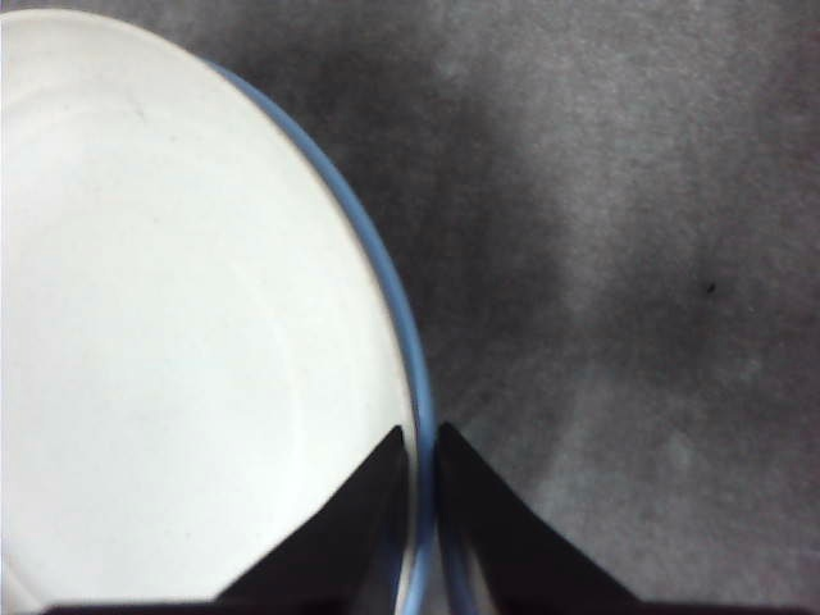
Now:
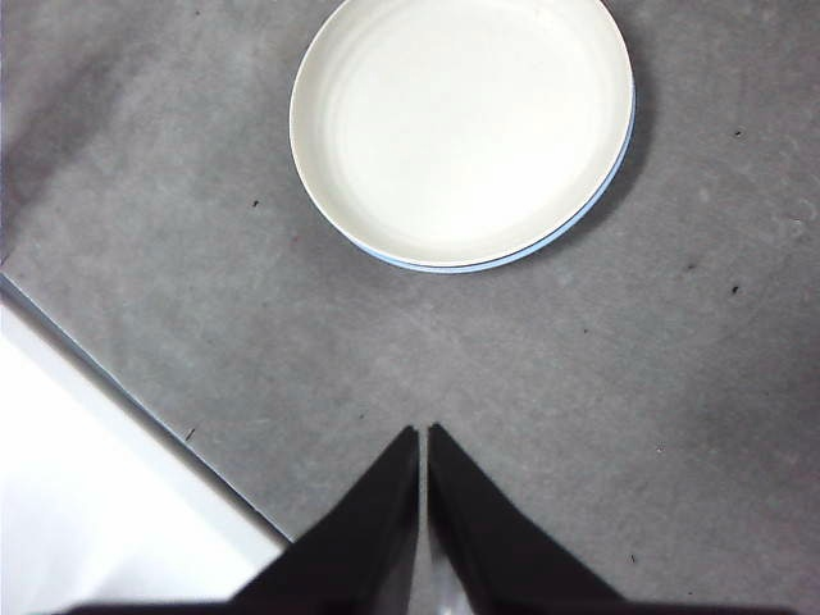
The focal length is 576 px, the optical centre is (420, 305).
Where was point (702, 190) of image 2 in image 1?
[672, 442]
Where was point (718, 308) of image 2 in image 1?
out of view
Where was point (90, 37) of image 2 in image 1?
out of view
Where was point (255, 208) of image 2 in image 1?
out of view
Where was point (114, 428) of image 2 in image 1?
out of view
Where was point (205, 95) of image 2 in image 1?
out of view
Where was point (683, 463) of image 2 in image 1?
out of view
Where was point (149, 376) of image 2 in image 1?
out of view
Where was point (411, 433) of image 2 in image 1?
on the gripper
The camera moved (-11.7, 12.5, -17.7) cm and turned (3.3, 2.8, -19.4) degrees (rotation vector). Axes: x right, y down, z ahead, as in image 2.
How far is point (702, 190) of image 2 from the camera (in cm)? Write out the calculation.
In image 1: (672, 442)
Lens distortion: small
Corrected for the turn = (672, 442) rotated by (-3.3, -2.8, 19.4) degrees = (579, 546)
Parallax in y = 546 - 190 = 356 px
Pixels from centre = 546 - 305 = 241 px
Depth = (focal length × move down - pixels from centre × move ahead) / parallax = (576 × 12.5 - 241 × (-17.7)) / 356 = (7200 - (-4265.7)) / 356 = 11465.7 / 356 = 32.2 cm
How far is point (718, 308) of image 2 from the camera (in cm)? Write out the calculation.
In image 1: out of view, so can't triangulate
Depth by eye ≈ 30.5 cm
